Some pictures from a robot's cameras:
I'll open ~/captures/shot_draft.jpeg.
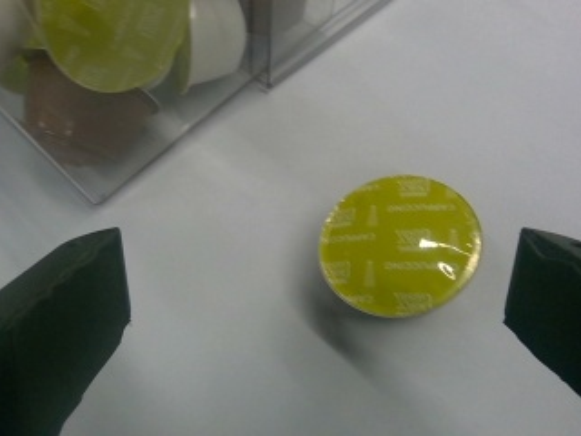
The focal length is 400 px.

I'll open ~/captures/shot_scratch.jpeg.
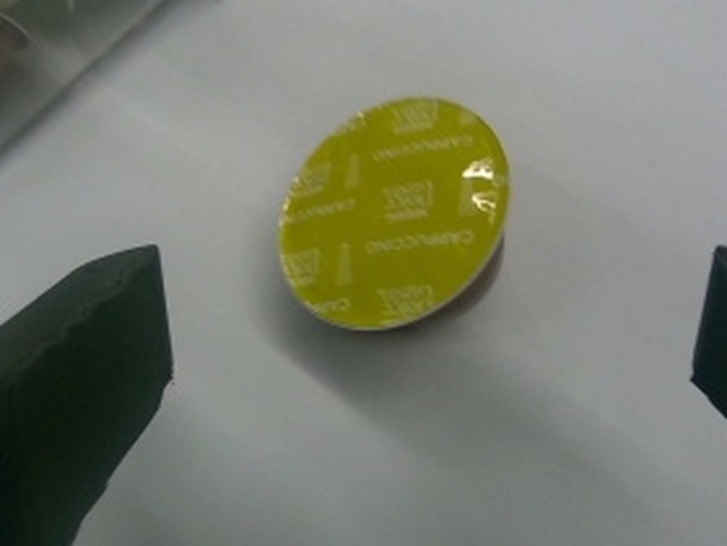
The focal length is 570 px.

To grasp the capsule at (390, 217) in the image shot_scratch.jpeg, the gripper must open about five centimetres.
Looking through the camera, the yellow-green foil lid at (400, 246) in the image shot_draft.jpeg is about thirteen centimetres away.
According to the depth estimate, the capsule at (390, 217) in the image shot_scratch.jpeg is twelve centimetres from the camera.
